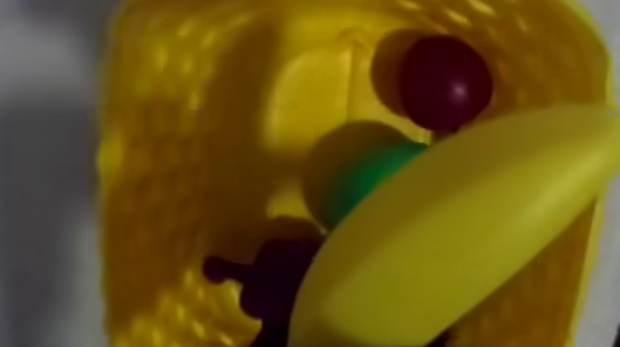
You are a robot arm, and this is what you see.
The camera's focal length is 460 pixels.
1. Compare the depth of point x=58, y=82 and the small red fruit seen at x=444, y=81. Which is farther?
Point x=58, y=82
2. Compare the depth of point x=14, y=290 and point x=455, y=28. Which is farther?
Point x=14, y=290
3. How far is point x=258, y=77 from me, looking through this camera? Round it.
0.22 meters
4. Point x=265, y=27 — depth? Round it.
0.21 meters
5. How far away does point x=63, y=97 sit from the point where this was shot? Round it.
0.25 meters
6. From the camera's point of view, is point x=320, y=68 more than 0.1 meters away?
Yes
